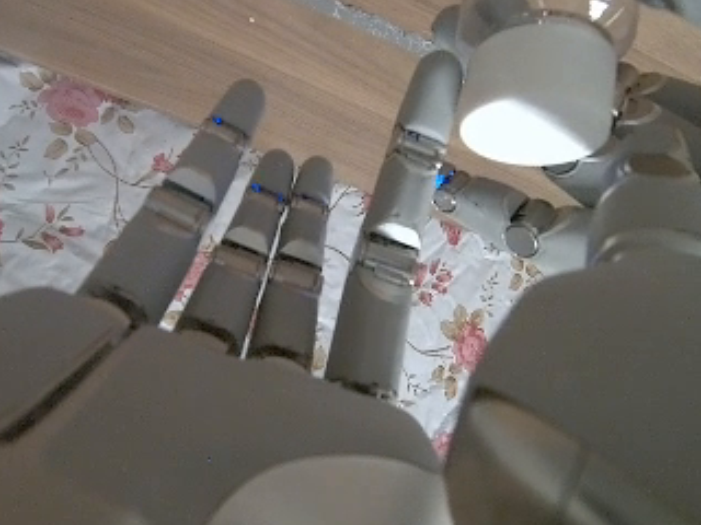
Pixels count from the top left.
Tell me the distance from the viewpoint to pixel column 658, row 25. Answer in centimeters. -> around 28.0 centimeters
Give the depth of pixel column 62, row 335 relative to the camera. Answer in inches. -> around 2.6 inches
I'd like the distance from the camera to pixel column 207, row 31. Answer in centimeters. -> around 37.1 centimeters
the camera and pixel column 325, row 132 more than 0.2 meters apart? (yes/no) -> yes
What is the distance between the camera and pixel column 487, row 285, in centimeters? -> around 65.0 centimeters
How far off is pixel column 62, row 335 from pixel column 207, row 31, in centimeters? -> around 36.0 centimeters
